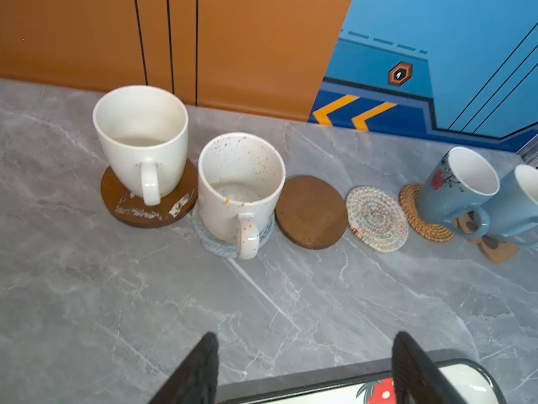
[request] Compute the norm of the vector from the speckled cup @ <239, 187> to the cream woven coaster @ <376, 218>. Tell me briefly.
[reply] 21.0 centimetres or so.
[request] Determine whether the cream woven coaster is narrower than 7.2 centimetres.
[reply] No
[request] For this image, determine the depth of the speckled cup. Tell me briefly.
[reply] About 39.1 centimetres from the camera.
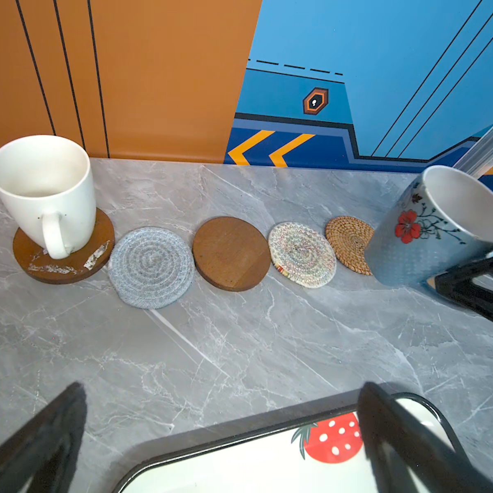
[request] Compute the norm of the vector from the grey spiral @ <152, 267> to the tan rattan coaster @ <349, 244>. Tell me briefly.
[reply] 30.7 centimetres or so.
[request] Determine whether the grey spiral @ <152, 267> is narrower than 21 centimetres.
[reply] Yes
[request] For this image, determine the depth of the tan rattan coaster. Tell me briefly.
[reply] About 44.1 centimetres from the camera.
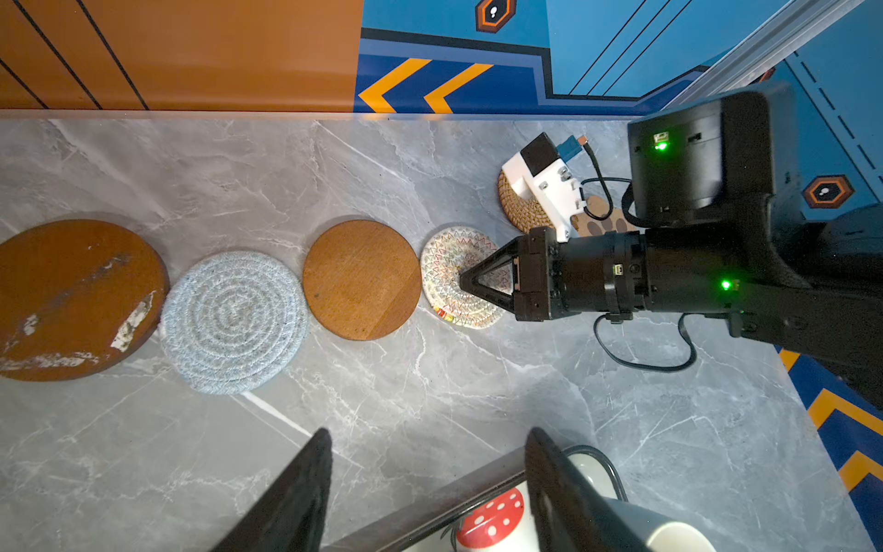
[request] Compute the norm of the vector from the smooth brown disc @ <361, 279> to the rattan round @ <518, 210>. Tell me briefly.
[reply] 21.0 centimetres or so.
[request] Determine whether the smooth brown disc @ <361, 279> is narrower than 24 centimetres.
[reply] Yes
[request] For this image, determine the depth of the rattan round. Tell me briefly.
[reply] About 37.9 centimetres from the camera.
